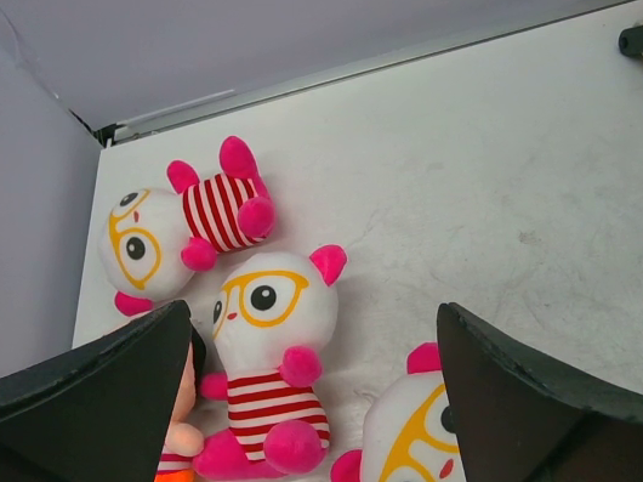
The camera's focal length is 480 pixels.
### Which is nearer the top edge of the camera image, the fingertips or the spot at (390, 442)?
The fingertips.

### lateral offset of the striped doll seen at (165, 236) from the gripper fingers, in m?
Left: 0.154 meters.

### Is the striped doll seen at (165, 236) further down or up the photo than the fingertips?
Up.

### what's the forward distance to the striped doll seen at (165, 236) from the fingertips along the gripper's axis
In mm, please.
215 millimeters.

